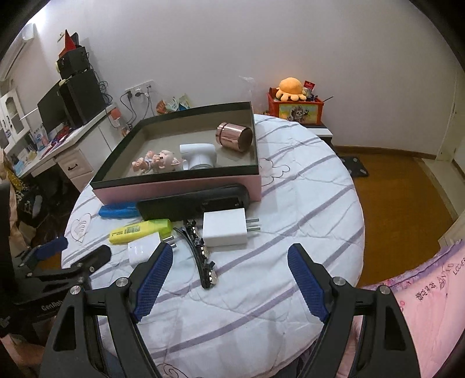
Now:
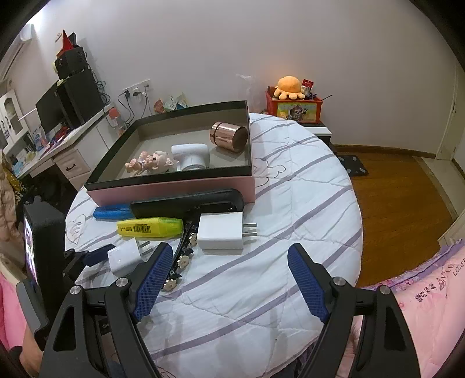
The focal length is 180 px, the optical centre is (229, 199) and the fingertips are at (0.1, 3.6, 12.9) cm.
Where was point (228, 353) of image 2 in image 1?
[237, 348]
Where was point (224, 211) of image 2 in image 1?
[229, 208]
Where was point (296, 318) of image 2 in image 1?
[303, 312]
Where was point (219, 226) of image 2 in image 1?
[224, 223]
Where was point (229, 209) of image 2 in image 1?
[235, 204]
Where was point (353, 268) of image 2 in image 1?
[356, 264]
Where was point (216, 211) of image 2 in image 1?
[221, 209]
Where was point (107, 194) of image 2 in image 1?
[113, 192]
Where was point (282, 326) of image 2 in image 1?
[289, 320]
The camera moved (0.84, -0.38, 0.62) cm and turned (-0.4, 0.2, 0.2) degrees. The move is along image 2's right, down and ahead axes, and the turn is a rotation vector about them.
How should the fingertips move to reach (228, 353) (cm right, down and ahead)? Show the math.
Match in image 1: (237, 348)
Lens distortion: too large to triangulate
Estimated depth ≈ 11.9 cm
Right of the camera ≈ -0.1 cm
Down from the camera ≈ 14.1 cm
From the fingertips = (right, down, depth) - fingertips = (-0.1, 14.1, 11.9) - (0.1, 3.6, 12.9) = (-0.2, 10.5, -1.0) cm
Between the fingers? no
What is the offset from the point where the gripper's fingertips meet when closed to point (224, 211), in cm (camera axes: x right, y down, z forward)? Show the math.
Match in image 1: (229, 208)
Lens distortion: small
With the camera's turn undone = (229, 208) rotated by (0.4, -0.2, -0.2) degrees = (228, 207)
Disparity in x = 228 - 224 = 4 px, too small to triangulate
Estimated depth ≈ 20.9 cm
Right of the camera = (x - centre x) · depth / focal length = (224 - 229) · 20.9 / 180 = -0.6 cm
Down from the camera = (y - centre y) · depth / focal length = (211 - 199) · 20.9 / 180 = 1.4 cm
From the fingertips = (right, down, depth) - fingertips = (-0.6, 1.4, 20.9) - (0.1, 3.6, 12.9) = (-0.7, -2.2, 8.0) cm
Between the fingers? no
